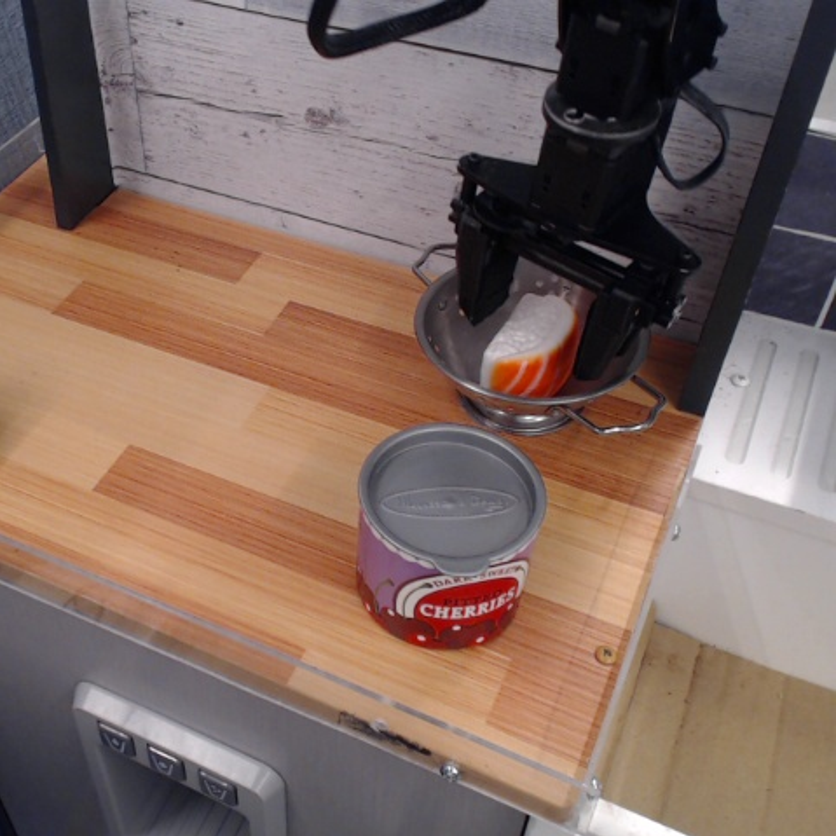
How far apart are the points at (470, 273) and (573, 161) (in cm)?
7.3
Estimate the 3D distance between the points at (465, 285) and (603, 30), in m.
0.126
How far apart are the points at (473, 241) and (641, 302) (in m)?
0.071
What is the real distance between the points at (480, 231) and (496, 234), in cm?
0.8
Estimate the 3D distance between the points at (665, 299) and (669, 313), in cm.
0.5
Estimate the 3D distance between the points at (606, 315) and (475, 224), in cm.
6.3
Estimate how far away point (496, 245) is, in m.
0.427
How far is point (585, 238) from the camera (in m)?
0.394
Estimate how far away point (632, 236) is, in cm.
39.3
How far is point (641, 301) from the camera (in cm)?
39.6
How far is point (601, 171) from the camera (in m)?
0.374
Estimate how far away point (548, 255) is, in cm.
41.9
